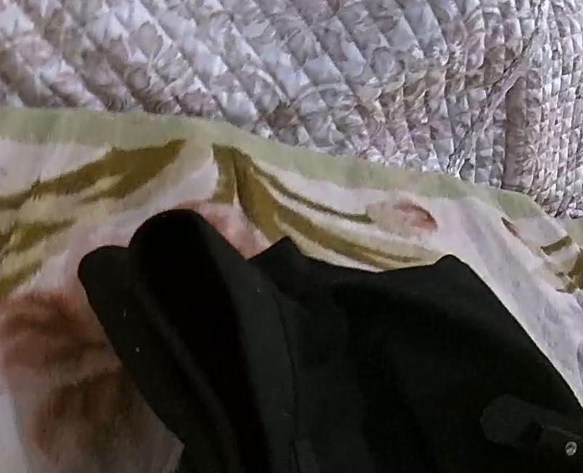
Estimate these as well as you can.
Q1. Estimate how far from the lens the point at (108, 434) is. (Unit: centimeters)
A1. 16.9 centimetres

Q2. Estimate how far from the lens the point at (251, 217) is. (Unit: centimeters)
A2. 34.3 centimetres

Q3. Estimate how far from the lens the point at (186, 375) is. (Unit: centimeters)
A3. 10.9 centimetres

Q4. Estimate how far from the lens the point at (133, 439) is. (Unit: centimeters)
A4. 17.1 centimetres

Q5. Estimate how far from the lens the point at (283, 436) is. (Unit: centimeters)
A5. 10.9 centimetres

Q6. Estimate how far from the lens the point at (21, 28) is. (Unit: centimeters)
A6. 35.4 centimetres

